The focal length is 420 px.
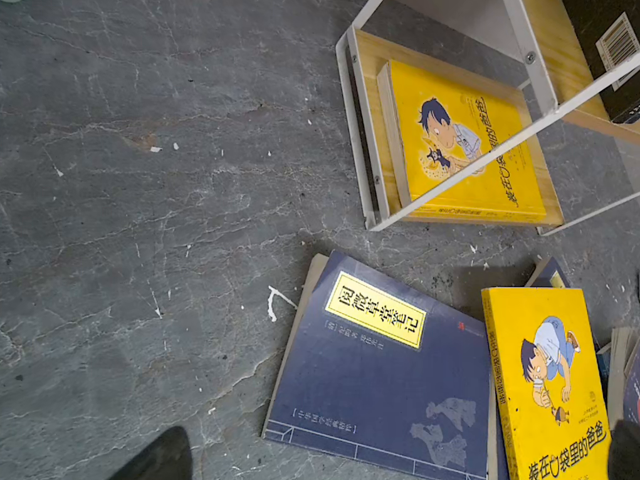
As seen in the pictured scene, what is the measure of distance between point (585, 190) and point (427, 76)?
1.328 ft

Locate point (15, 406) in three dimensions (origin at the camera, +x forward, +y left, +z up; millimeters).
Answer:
(263, 154, -81)

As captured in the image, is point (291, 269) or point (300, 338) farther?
point (291, 269)

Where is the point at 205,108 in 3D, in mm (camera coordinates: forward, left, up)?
(367, 89, 103)

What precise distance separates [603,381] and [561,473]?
0.146 metres

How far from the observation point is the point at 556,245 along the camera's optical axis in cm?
54.2

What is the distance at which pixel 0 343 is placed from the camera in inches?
10.57

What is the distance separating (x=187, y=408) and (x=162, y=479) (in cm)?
20.9

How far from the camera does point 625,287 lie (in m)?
0.598

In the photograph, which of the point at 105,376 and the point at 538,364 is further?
the point at 538,364

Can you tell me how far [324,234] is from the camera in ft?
1.242

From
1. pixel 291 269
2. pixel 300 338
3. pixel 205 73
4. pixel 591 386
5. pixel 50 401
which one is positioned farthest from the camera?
pixel 591 386

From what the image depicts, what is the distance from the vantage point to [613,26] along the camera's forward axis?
0.245m

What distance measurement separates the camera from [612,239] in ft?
2.062

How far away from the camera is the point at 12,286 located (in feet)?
0.913

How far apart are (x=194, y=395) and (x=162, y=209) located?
4.76 inches

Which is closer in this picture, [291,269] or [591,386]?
[291,269]

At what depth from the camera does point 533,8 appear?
9.96 inches

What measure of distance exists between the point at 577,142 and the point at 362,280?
579 mm

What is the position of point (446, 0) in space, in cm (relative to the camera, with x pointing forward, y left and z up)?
(56.4, -18.3, 32.1)

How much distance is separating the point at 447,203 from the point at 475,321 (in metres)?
0.107

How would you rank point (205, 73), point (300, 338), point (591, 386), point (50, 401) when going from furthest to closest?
point (591, 386) > point (205, 73) > point (300, 338) > point (50, 401)

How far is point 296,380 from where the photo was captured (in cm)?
31.4
